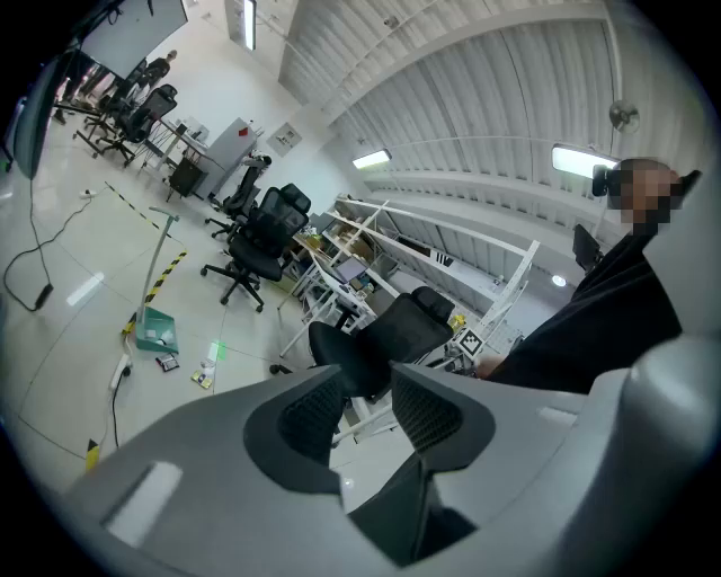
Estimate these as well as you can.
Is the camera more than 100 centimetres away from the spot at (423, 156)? yes
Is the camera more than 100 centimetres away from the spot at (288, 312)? yes
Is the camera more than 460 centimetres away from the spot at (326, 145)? no
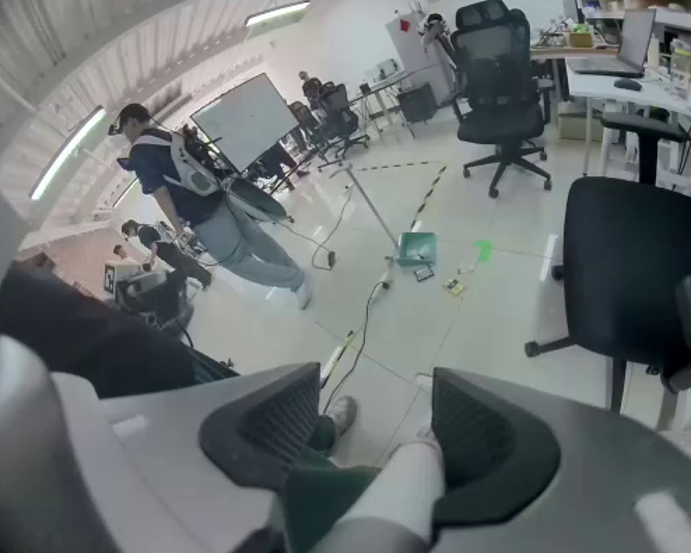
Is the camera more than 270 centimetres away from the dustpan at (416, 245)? no
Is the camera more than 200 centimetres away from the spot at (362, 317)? no
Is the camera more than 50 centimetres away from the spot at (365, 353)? yes
